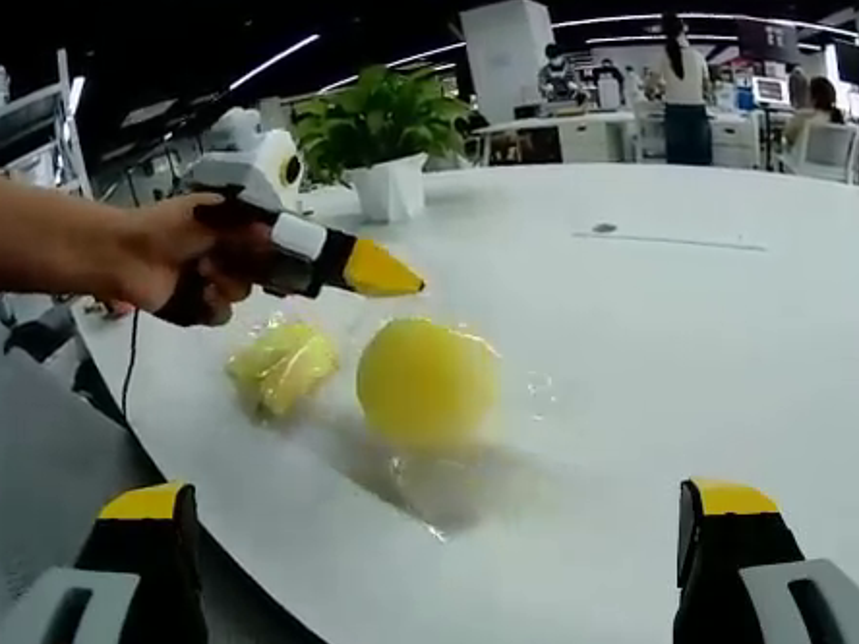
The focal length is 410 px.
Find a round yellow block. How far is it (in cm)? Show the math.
Position in the image: (428, 376)
Endpoints: (359, 365), (491, 409)
Span in the image = √((491 - 359)² + (409 - 365)²) = 139 px
Actual span ≈ 8.7 cm
Depth = focal length × actual span / span in the image = 410 × 8.7 / 139 = 25.7 cm
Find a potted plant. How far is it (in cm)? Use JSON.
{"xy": [372, 134], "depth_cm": 67.7}
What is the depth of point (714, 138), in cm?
226.5
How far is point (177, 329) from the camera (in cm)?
57.5
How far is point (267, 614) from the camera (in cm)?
16.9
